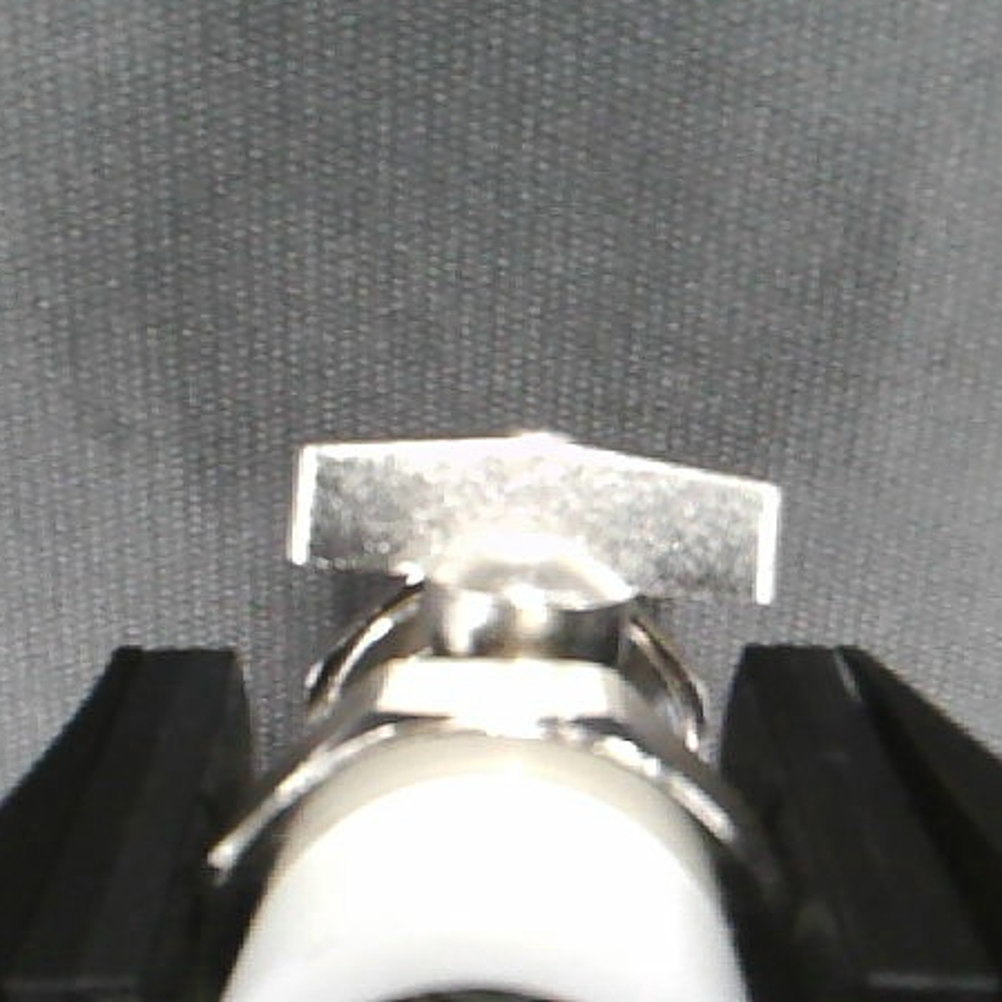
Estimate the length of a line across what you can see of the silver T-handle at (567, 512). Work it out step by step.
Real size: about 5.0 cm
Edges: (292, 489), (777, 531)
Size in the image = sqrt((777 - 292)^2 + (531 - 489)^2) = 487 px
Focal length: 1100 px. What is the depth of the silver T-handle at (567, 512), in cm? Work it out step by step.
Depth = focal length * real size / size in the image = 1100 * 5.0 / 487 = 11.3 cm
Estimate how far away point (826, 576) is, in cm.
17.7
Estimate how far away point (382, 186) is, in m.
0.159
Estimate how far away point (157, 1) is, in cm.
15.1
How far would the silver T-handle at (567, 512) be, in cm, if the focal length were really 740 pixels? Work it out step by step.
Depth = focal length * real size / size in the image = 740 * 5.0 / 487 = 7.6 cm
